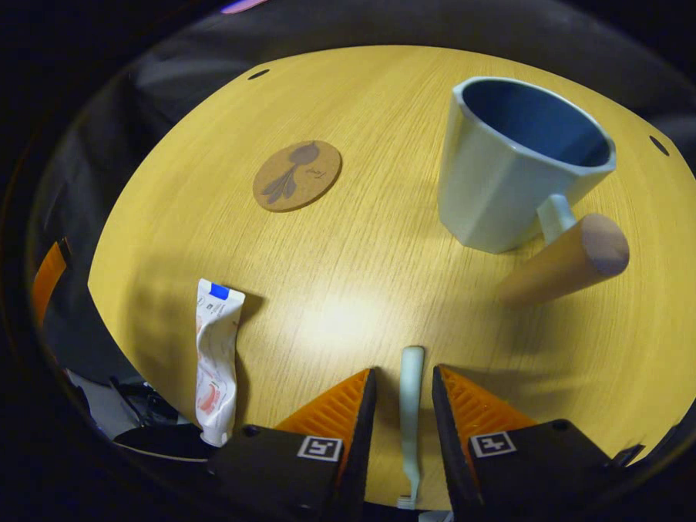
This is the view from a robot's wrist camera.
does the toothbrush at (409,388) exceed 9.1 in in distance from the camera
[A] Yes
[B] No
B

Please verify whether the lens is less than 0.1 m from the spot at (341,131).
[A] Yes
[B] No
B

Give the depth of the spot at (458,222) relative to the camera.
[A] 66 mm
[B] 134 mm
B

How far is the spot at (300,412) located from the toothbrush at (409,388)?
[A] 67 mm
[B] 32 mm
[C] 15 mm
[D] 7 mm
A

